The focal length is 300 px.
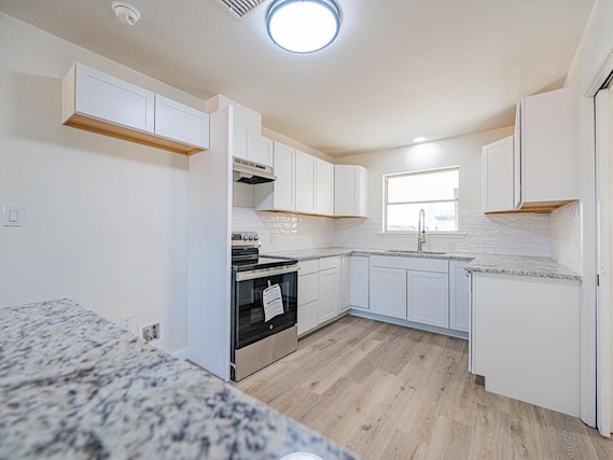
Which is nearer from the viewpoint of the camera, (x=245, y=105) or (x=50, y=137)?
(x=50, y=137)

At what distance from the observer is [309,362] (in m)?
2.62

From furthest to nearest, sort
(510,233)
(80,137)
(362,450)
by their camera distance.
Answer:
(510,233)
(80,137)
(362,450)

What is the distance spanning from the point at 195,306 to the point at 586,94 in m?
3.15

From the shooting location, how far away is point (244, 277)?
2316mm

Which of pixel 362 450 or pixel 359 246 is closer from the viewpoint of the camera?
pixel 362 450

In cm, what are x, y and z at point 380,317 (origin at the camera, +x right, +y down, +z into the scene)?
(94, 112, 382)

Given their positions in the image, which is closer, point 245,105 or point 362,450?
point 362,450

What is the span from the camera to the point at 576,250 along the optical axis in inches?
82.5

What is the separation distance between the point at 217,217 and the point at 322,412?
159 cm

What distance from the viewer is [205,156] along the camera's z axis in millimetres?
2465

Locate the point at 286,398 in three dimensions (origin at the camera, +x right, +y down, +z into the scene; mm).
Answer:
(-148, 1182, 2074)

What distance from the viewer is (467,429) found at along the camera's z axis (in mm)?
1810

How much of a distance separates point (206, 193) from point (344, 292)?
2201mm

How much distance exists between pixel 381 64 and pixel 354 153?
2427 mm

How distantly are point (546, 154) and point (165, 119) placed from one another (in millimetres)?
2724

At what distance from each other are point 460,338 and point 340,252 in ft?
5.26

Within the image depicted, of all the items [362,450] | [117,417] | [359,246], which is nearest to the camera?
[117,417]

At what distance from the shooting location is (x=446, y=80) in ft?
8.19

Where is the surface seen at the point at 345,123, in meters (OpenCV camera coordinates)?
(0.44, -1.23, 3.42)

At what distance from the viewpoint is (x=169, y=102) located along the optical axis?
2164mm

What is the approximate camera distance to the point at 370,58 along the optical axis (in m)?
2.18

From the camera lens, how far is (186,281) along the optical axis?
2596mm
